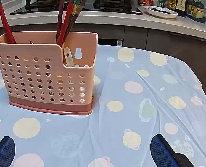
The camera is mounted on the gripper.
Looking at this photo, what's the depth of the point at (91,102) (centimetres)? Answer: 32.5 cm.
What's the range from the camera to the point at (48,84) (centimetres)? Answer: 28.2 cm.
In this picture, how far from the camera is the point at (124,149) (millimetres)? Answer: 263 mm.
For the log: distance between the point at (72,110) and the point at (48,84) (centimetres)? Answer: 7.3 cm.
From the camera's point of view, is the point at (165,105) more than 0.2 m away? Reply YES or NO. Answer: YES.
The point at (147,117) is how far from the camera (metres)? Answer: 0.327 m.
